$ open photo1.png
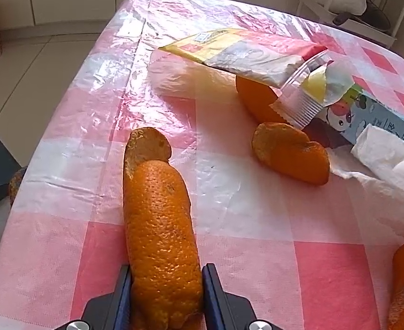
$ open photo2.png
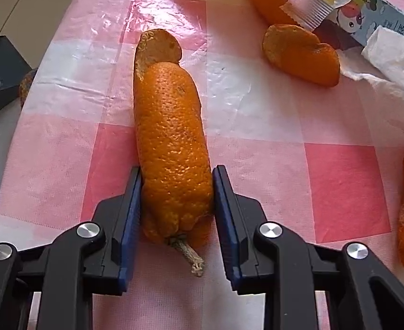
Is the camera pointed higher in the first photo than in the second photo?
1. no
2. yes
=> 2
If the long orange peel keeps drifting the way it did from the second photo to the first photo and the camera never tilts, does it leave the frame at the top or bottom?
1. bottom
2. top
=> 1
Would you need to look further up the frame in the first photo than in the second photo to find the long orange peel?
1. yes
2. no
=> 2
